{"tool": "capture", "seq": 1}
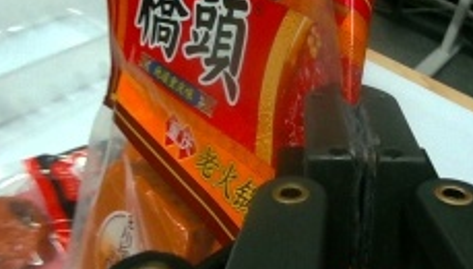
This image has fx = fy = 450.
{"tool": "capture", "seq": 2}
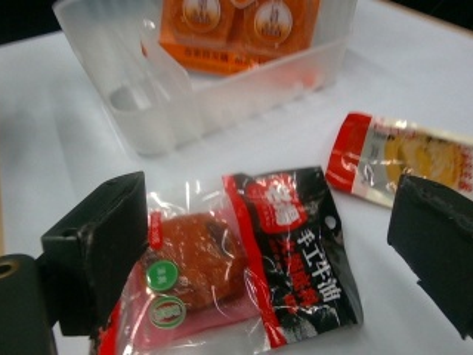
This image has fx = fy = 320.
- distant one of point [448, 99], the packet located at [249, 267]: Point [448, 99]
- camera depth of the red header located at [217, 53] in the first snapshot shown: 0.15 m
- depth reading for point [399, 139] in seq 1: 0.08 m
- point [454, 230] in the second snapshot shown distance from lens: 0.07 m
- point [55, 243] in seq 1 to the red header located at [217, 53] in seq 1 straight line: 0.21 m
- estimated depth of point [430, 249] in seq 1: 0.06 m
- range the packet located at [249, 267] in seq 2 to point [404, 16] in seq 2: 0.41 m
